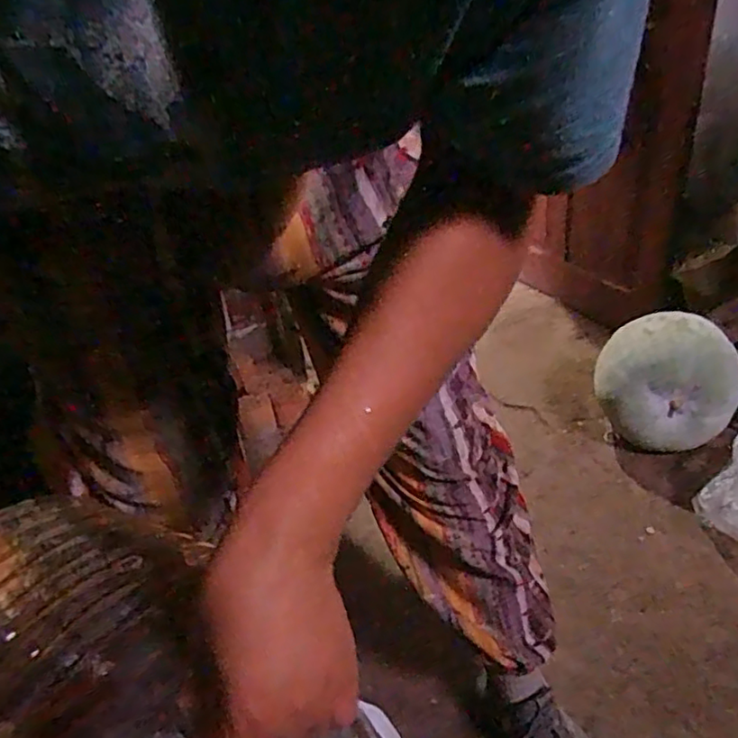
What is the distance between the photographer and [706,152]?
1.592 metres

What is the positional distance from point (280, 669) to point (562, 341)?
172.3 cm

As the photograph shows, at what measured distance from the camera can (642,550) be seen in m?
1.102

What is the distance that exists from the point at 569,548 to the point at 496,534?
0.527m

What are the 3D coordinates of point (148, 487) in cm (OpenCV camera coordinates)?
(-22.2, 12.4, 63.7)

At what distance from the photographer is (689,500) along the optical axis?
1181 millimetres

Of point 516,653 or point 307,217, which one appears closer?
point 307,217

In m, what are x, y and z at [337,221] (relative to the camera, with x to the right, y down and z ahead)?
(-0.023, -0.119, 0.547)

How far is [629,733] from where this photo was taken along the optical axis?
78.6 cm

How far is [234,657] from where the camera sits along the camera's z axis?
0.283 meters

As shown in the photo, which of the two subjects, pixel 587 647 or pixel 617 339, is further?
pixel 617 339

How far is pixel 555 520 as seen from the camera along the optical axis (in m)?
1.190

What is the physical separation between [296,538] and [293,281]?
31.8 centimetres

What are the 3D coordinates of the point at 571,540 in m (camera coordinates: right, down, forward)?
(0.400, 0.336, 1.140)

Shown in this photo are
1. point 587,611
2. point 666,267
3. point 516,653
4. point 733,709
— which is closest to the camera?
point 516,653

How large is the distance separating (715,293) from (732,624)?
3.010 ft

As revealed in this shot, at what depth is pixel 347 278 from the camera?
1.888 feet

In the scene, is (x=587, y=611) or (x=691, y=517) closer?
(x=587, y=611)

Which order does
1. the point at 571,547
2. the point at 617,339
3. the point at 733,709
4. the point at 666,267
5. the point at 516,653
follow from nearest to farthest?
the point at 516,653 < the point at 733,709 < the point at 571,547 < the point at 617,339 < the point at 666,267

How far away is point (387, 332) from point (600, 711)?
0.790 meters

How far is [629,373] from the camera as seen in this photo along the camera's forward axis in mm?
1292

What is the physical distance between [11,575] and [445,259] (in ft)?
1.666

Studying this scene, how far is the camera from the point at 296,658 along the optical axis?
290 mm
